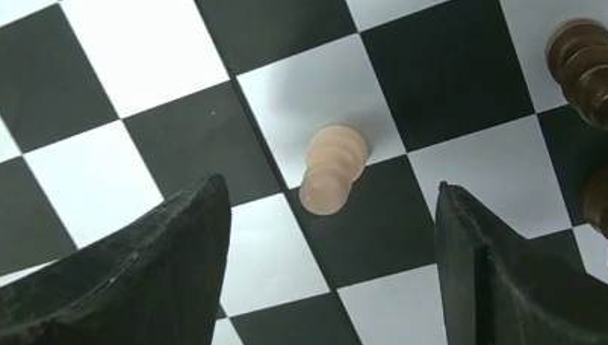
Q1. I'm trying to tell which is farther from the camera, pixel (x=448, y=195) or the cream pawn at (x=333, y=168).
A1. I think the cream pawn at (x=333, y=168).

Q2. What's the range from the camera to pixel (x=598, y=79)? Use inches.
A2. That's 4.8 inches.

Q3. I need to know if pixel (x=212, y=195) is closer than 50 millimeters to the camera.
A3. no

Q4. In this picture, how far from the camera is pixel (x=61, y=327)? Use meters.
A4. About 0.068 meters from the camera.

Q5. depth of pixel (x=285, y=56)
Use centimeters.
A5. It's about 16.9 centimeters away.

